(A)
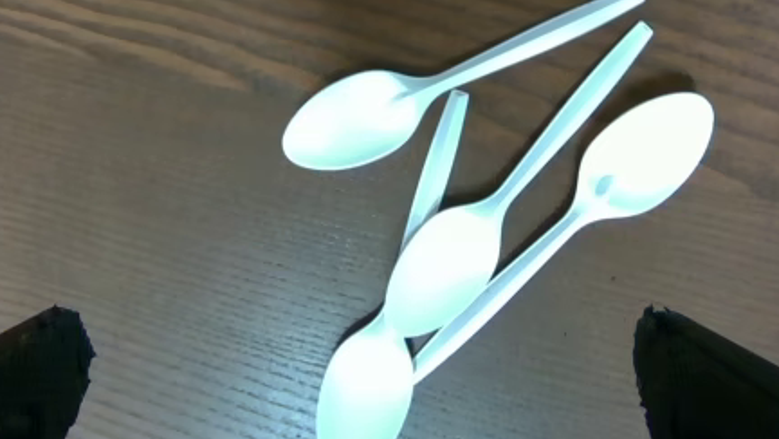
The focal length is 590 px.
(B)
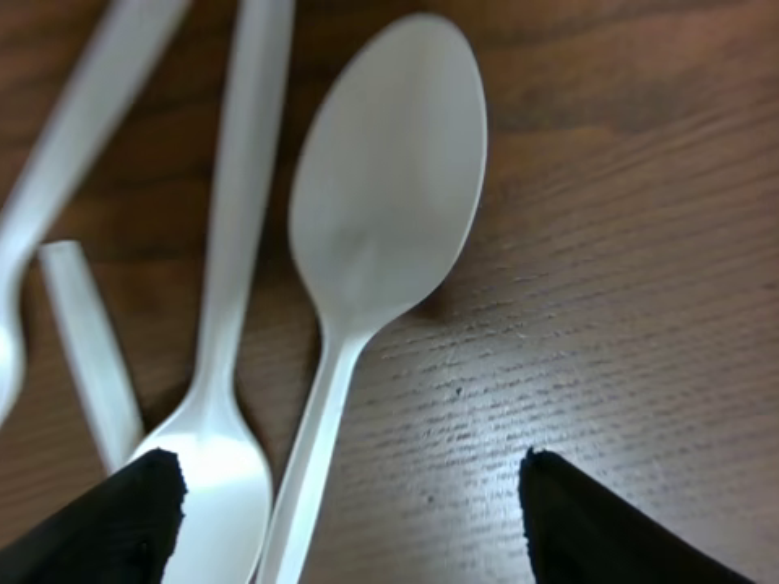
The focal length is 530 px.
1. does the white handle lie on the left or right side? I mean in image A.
Right
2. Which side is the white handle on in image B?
Left
